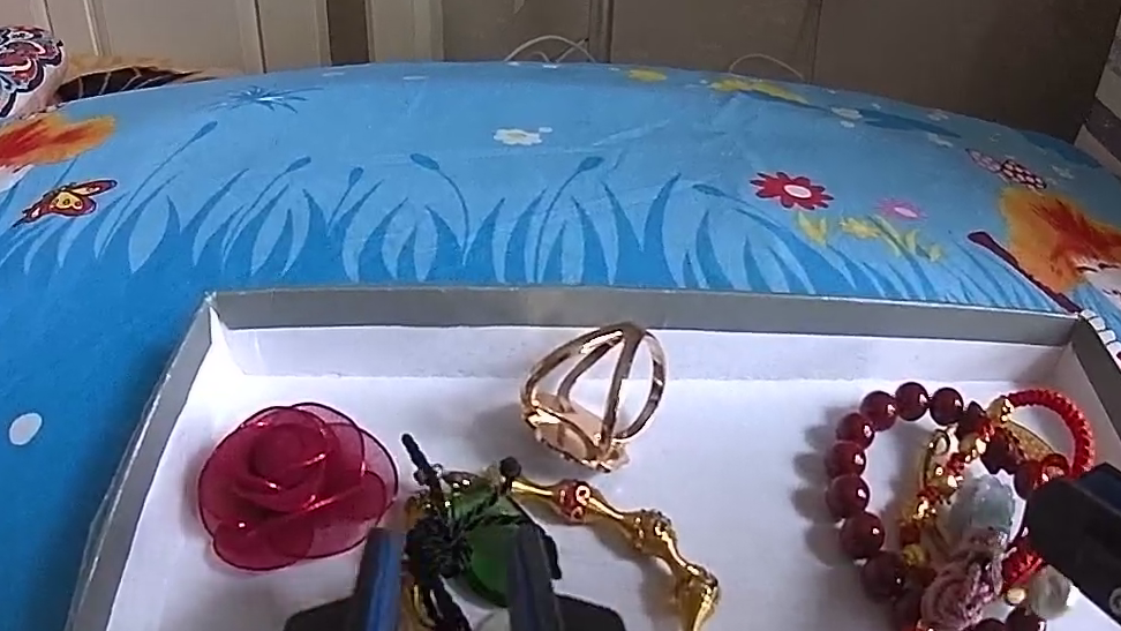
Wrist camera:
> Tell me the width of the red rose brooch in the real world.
Roughly 0.048 m
